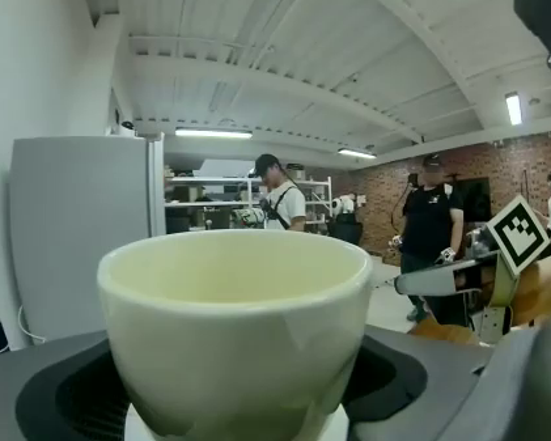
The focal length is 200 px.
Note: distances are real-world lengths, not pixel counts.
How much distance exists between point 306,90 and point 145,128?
2774mm

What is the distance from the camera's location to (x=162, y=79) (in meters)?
1.923

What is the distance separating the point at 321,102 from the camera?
2.765m

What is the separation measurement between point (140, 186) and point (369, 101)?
370.4cm

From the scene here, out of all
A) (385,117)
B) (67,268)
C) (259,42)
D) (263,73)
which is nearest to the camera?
(67,268)

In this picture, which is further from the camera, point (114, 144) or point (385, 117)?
point (385, 117)

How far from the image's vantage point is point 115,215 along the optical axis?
530 millimetres

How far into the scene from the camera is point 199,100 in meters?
2.580

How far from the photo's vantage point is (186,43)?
1484 millimetres

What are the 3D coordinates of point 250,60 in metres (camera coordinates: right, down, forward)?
(-0.221, -1.871, 1.945)

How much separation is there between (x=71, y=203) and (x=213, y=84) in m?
2.565

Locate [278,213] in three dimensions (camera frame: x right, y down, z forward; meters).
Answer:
(0.023, -0.054, 1.620)

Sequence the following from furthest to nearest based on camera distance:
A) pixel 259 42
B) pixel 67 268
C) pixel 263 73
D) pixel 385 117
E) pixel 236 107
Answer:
pixel 385 117 → pixel 236 107 → pixel 263 73 → pixel 259 42 → pixel 67 268

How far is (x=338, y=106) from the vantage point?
9.458ft

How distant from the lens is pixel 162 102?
244.5 centimetres

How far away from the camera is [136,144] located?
0.568 meters

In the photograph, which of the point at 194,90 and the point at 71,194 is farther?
the point at 194,90

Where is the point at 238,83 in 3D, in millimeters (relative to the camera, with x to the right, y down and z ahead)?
(-396, -1708, 2139)

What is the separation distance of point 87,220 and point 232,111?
126.89 inches

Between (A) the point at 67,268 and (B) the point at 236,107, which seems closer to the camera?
(A) the point at 67,268

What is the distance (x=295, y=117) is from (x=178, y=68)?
229.2cm

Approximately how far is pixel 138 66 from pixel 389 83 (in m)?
3.253

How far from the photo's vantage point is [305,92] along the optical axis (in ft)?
8.330
